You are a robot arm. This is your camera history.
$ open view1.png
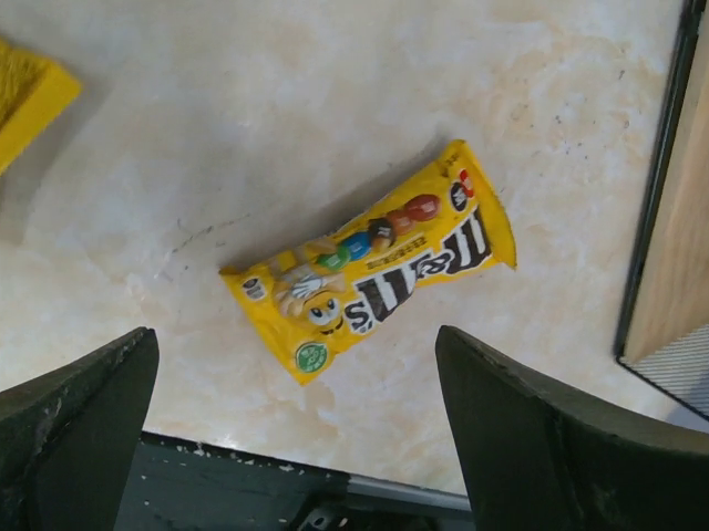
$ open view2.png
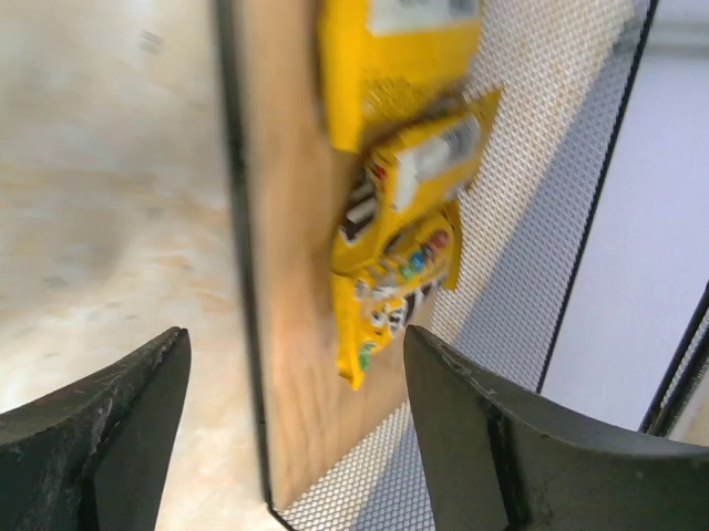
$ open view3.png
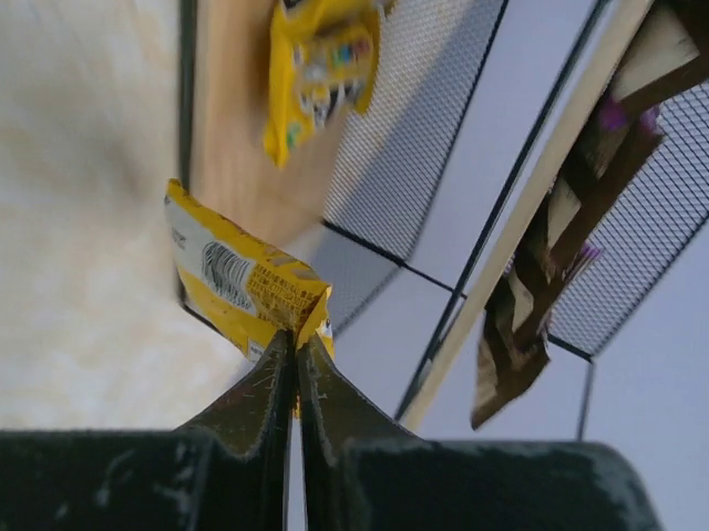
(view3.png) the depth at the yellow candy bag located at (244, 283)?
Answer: Approximately 0.149 m.
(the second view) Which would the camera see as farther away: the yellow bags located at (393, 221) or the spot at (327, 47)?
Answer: My answer is the yellow bags located at (393, 221).
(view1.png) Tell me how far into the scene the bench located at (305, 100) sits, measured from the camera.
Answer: Approximately 0.175 m.
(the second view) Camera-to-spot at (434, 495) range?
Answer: I'd say 0.118 m.
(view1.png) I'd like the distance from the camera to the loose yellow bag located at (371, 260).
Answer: Estimated at 0.190 m.
